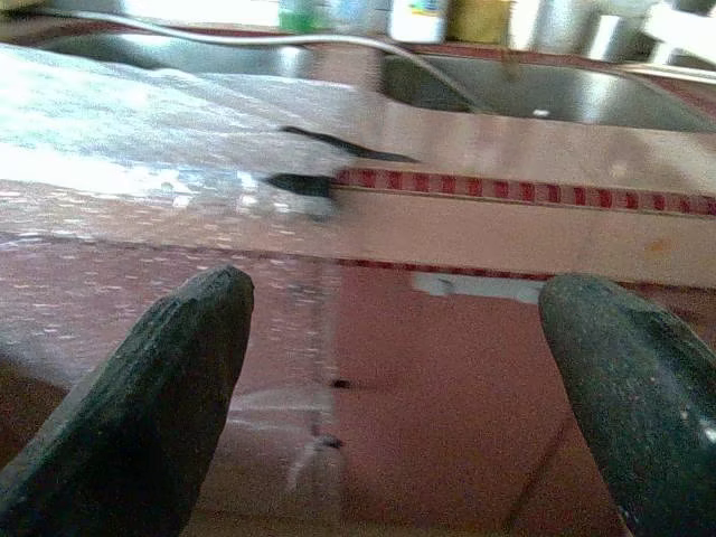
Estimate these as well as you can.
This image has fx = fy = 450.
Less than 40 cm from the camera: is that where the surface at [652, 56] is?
No
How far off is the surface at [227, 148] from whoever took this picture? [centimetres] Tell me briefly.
The z-distance from the camera to the surface at [227, 148] is 30.8 cm.
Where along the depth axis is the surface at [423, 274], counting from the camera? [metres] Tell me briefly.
Looking through the camera, the surface at [423, 274] is about 0.346 m away.
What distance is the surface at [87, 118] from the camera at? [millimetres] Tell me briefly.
Looking through the camera, the surface at [87, 118] is about 324 mm away.
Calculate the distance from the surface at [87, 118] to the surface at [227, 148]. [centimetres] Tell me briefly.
A string stretched from the surface at [87, 118] to the surface at [227, 148] would measure 11.1 cm.
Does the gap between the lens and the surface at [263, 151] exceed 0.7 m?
No
